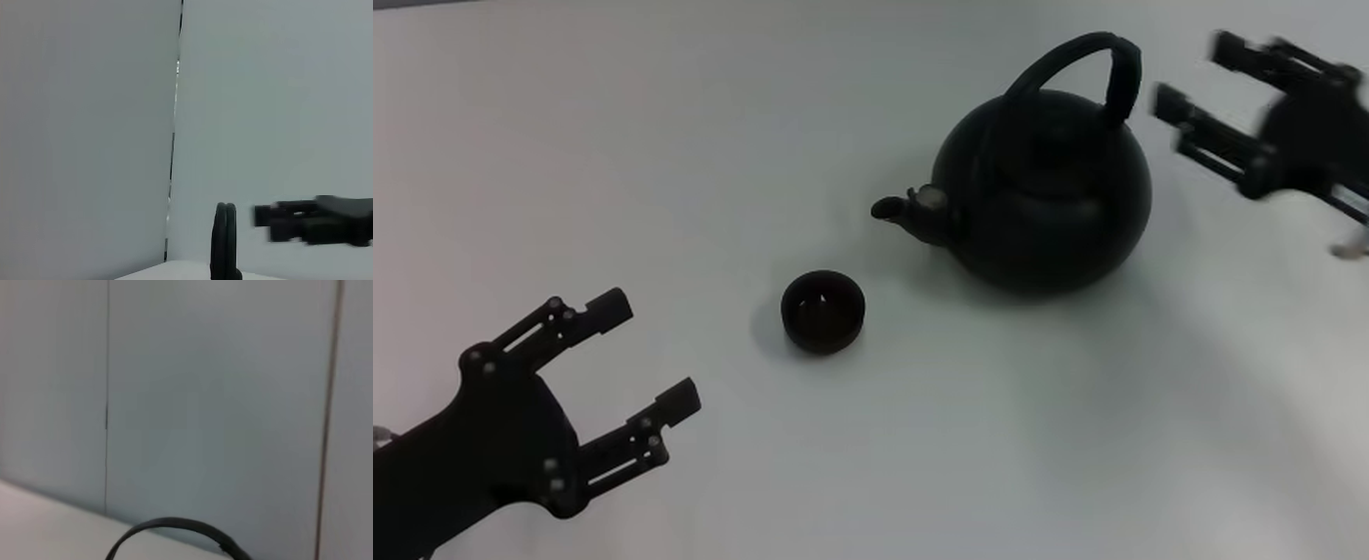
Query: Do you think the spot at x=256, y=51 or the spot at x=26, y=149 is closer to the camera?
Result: Pretty sure it's the spot at x=26, y=149.
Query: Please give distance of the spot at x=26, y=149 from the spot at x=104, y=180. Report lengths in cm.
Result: Estimated: 16.2 centimetres.
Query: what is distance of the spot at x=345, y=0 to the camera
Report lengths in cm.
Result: The spot at x=345, y=0 sits about 85.4 centimetres away.
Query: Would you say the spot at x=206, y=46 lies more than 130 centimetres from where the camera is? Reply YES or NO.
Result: NO
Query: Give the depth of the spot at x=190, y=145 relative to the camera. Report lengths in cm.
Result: Close to 95.4 centimetres.
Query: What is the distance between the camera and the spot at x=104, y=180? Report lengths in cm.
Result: 79.3 centimetres or so.
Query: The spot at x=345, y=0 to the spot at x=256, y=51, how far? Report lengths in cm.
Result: Around 14.5 centimetres, point to point.
